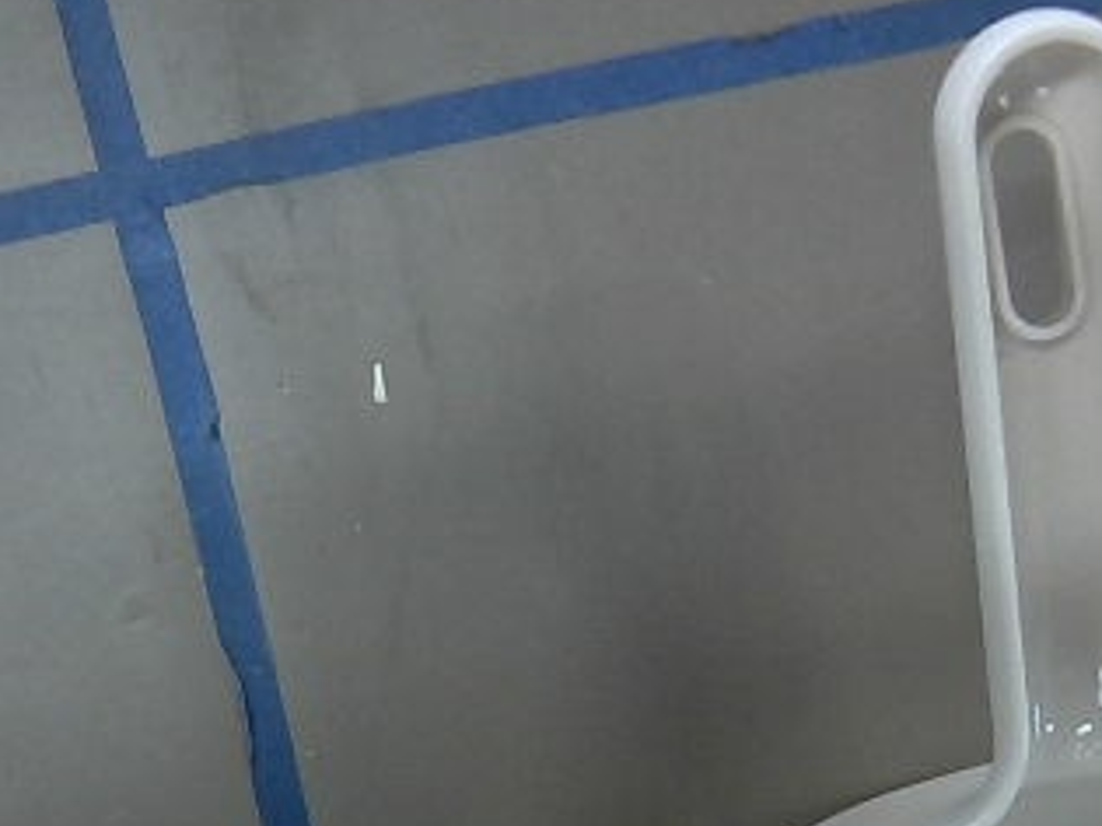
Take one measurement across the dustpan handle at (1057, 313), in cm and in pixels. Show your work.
Real span ≈ 15.0 cm
Endpoints: (1037, 11), (1088, 769)
Span in pixels = √((1088 - 1037)² + (769 - 11)²) = 760 px
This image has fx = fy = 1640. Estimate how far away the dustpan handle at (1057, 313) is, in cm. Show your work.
Depth = focal length × real span / span in pixels = 1640 × 15.0 / 760 = 32.4 cm
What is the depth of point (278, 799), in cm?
33.9
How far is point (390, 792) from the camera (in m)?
0.340
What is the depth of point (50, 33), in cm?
31.9
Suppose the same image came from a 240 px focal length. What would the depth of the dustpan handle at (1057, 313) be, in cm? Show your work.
Depth = focal length × real span / span in pixels = 240 × 15.0 / 760 = 4.7 cm
